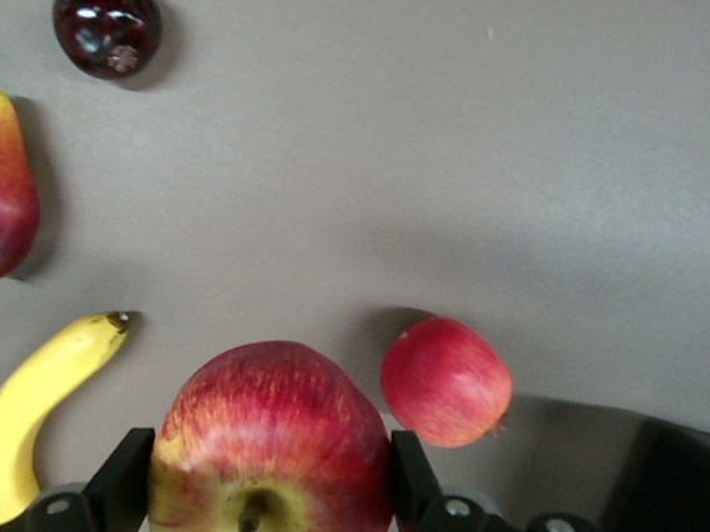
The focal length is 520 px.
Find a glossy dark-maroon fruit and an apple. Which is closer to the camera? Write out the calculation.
Glossy dark-maroon fruit: pixel (106, 17), depth ≈ 28.5 cm
Apple: pixel (268, 468), depth ≈ 12.8 cm
Compare the depths: 12.8 < 28.5
Answer: apple
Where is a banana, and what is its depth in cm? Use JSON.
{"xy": [3, 486], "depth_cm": 35.7}
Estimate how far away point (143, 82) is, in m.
0.338
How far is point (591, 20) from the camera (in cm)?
32.4
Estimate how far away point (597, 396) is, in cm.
36.6
